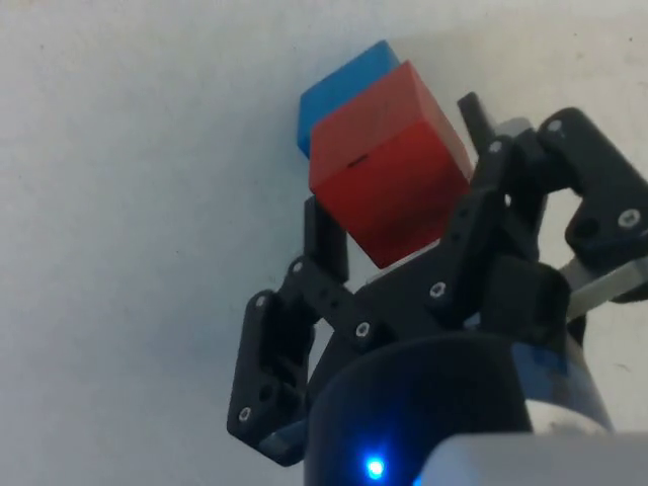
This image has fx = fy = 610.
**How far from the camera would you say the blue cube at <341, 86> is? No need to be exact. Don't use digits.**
twenty-eight centimetres

